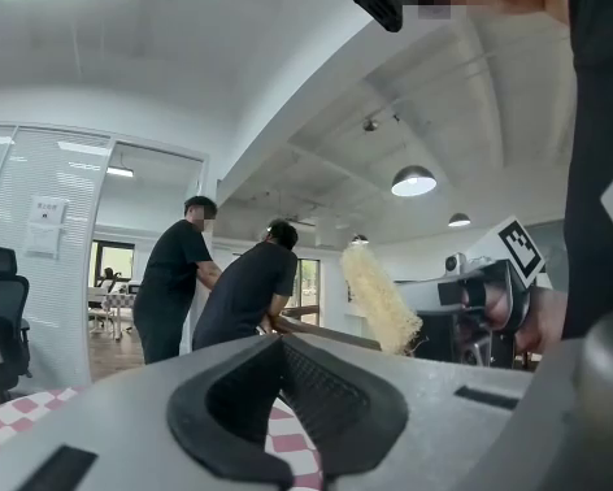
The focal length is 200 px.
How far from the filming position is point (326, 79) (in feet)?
2.689

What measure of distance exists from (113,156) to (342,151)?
3.384 metres

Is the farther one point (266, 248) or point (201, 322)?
point (266, 248)

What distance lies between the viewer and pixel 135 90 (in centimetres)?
119.8

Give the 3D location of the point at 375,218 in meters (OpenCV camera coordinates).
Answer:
(2.096, -0.788, 5.819)

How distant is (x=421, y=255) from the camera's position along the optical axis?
5.142 m

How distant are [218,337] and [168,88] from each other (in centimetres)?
244.4

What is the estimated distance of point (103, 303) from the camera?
2.080 m

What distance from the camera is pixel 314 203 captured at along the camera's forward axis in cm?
531.9

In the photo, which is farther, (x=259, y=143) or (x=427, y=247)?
(x=427, y=247)

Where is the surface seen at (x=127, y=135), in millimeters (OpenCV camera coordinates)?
(-1586, -1012, 1192)

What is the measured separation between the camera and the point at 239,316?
820mm

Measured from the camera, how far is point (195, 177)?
183.7 cm

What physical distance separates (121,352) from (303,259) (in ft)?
16.436

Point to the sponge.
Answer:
[381, 296]

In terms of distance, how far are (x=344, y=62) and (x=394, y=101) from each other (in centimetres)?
216.6

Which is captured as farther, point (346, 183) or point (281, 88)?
point (346, 183)

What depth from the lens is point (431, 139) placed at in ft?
9.763
